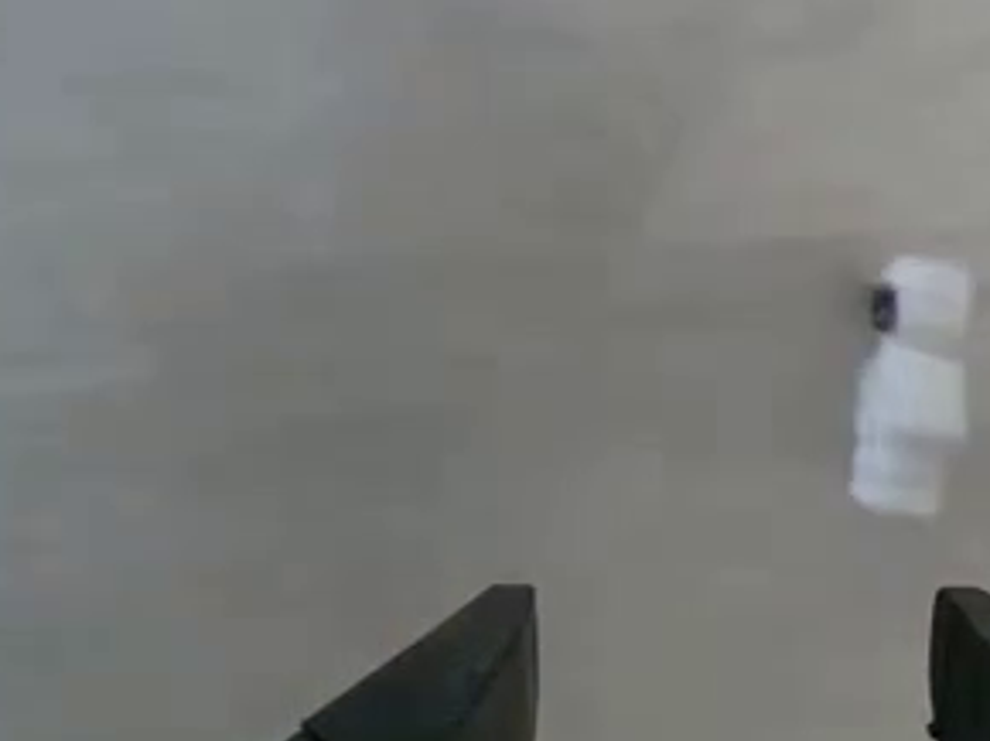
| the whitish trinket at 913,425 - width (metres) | 0.016 |
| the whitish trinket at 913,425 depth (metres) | 0.163 |
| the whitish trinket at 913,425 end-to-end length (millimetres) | 38 |
